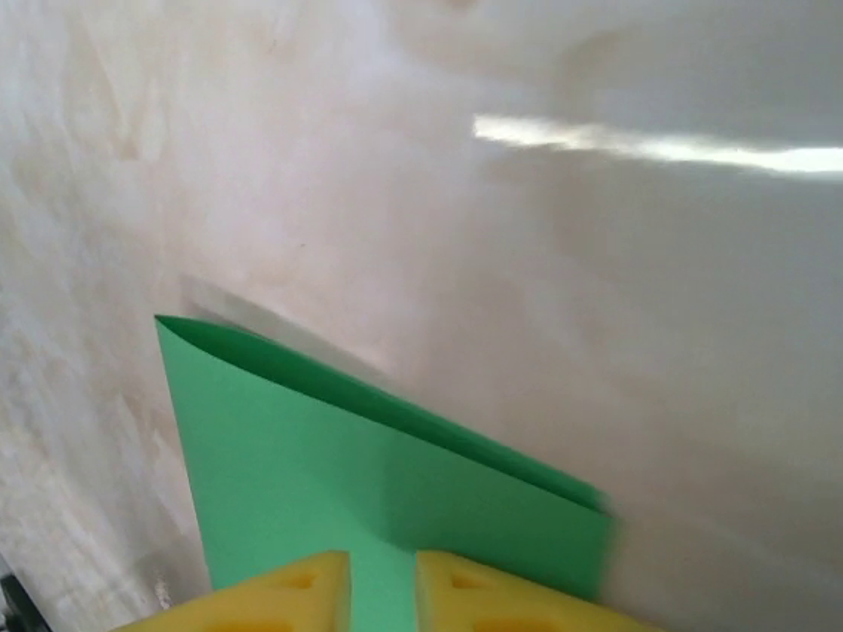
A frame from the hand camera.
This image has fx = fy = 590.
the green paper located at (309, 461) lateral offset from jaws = left 14mm
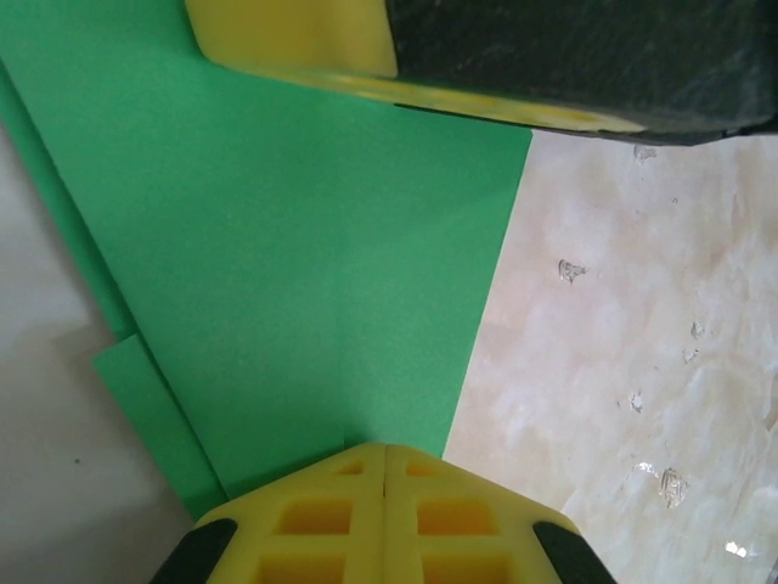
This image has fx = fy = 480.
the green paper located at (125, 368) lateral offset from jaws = left 38mm
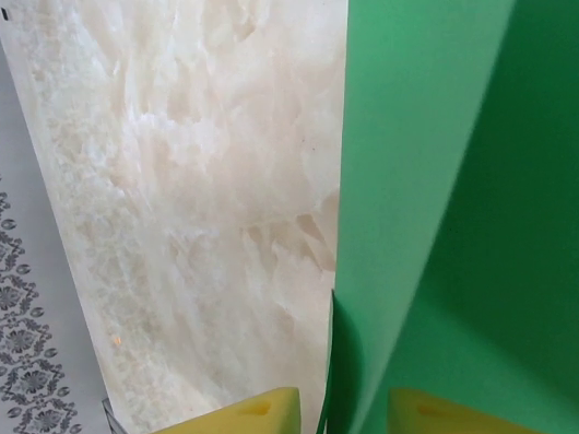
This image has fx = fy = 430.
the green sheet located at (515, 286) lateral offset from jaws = right 37mm
